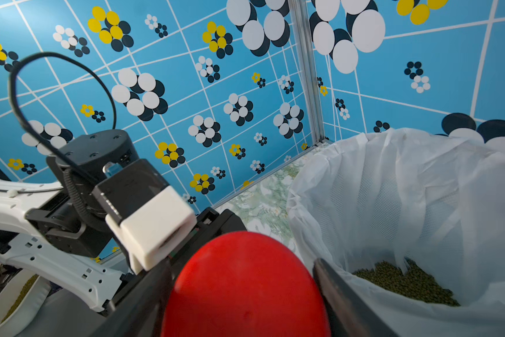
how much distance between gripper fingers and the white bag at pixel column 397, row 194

34.6 cm

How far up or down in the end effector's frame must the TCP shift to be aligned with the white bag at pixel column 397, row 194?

10.5 cm down

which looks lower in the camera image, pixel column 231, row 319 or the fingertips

pixel column 231, row 319

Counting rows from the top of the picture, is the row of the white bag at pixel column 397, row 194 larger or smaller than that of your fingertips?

smaller

